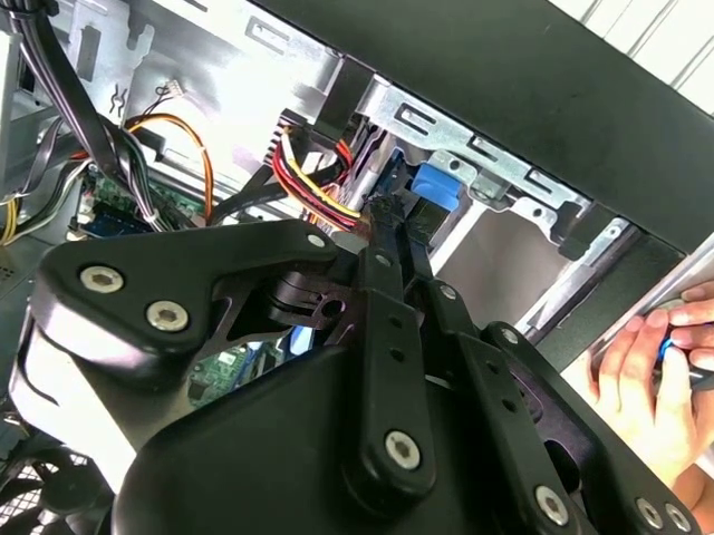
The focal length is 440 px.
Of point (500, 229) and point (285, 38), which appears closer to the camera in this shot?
point (285, 38)

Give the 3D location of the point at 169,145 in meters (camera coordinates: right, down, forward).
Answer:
(-0.127, -0.082, 0.301)

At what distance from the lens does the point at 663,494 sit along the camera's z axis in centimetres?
8.4

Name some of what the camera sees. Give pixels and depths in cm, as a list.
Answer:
- disk (430, 190): 14.9 cm

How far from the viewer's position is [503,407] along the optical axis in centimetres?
8.2

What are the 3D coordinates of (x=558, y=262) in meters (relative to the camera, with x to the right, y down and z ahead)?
(0.085, -0.001, 0.184)

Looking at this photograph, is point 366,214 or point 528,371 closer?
point 528,371

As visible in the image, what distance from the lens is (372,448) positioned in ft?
0.201

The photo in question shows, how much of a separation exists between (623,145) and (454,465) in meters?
0.108

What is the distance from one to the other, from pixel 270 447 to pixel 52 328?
0.037 meters

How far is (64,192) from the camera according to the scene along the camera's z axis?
30.3 cm

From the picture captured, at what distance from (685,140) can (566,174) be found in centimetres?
3.5

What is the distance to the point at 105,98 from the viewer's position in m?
0.233

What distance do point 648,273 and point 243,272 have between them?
13.8cm

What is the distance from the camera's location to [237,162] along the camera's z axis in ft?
1.017

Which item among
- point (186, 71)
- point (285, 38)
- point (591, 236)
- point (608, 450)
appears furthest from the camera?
point (186, 71)

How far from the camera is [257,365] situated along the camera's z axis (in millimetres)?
351

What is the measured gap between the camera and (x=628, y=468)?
0.086 m
